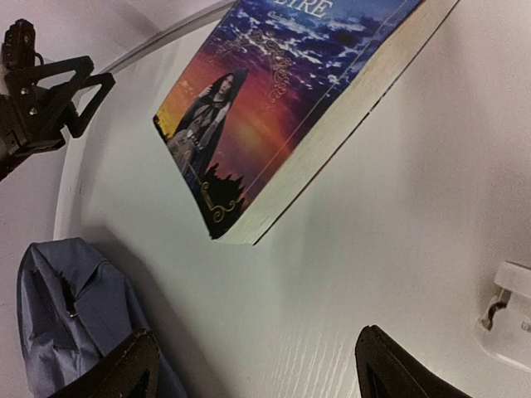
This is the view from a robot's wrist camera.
[request] Relative to my gripper, is the blue fabric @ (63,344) on the left or the right?
[reply] Left
[request] Based on the hand-eye camera, up or down to aim at the blue fabric?
[reply] Down
[request] How far does the TCP still need to travel forward to reach the level of the blue fabric?
[reply] Roughly 2.1 inches
